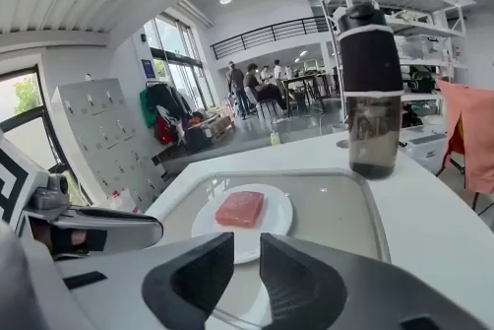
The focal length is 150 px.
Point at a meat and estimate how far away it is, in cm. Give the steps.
Position in the image: (241, 207)
Opposite edges: (219, 206), (262, 211)
Span in pixels = sqrt((262 - 219)^2 + (211 - 206)^2) = 43 px
True span: about 6.4 cm
Depth = focal length * true span / span in pixels = 150 * 6.4 / 43 = 22.3 cm
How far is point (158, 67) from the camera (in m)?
3.04
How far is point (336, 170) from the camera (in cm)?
24.8
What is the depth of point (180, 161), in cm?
240.0
